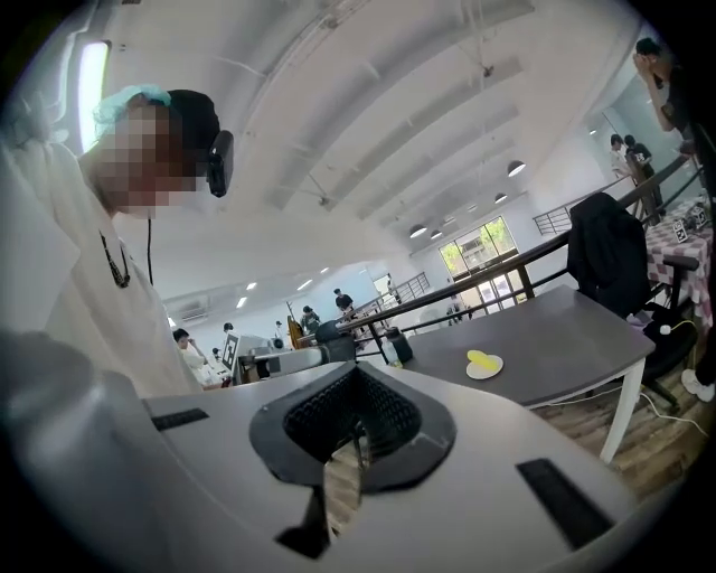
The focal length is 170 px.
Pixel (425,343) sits 96.3 centimetres from the camera.
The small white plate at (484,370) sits 48.8 centimetres from the camera.
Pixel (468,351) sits 63.0 centimetres from the camera.
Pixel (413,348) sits 97.5 centimetres from the camera.
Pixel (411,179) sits 329.1 centimetres from the camera.
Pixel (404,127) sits 212.6 centimetres from the camera.
